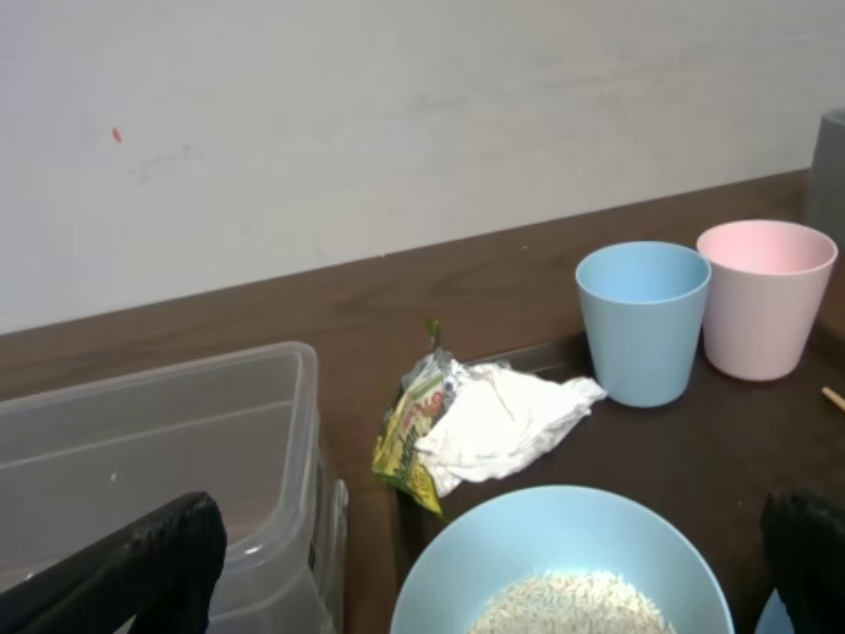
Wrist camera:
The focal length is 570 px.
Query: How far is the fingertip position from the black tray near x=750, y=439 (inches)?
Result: 10.7 in.
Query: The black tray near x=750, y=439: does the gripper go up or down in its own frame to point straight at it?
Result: Down.
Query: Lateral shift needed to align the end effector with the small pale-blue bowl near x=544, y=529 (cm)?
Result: Right 2.2 cm.
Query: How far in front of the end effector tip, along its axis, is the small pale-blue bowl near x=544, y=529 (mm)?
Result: 112 mm.
